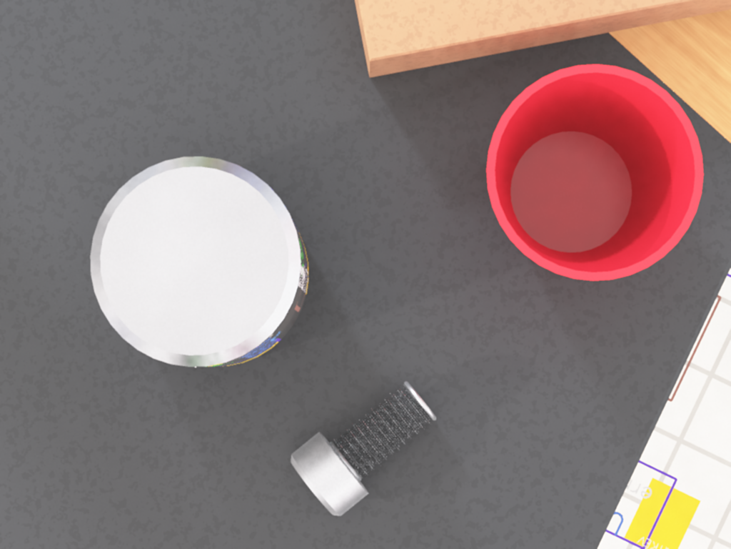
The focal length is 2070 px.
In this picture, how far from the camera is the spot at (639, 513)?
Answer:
1653 mm
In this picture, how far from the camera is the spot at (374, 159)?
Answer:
837 mm
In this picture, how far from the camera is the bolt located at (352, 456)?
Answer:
809 mm
